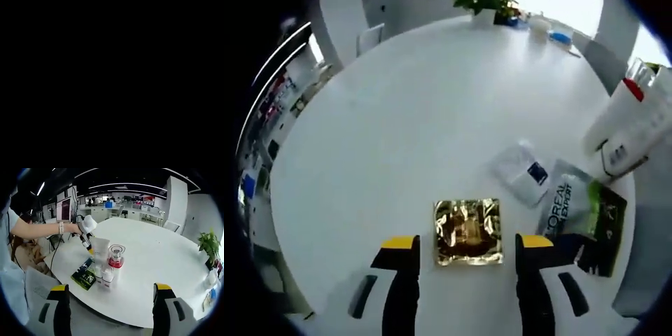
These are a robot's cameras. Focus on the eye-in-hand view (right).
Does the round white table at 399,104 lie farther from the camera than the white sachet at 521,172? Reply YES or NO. YES
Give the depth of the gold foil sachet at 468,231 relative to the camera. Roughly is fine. 0.13 m.
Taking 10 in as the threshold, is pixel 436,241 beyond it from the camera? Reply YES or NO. NO
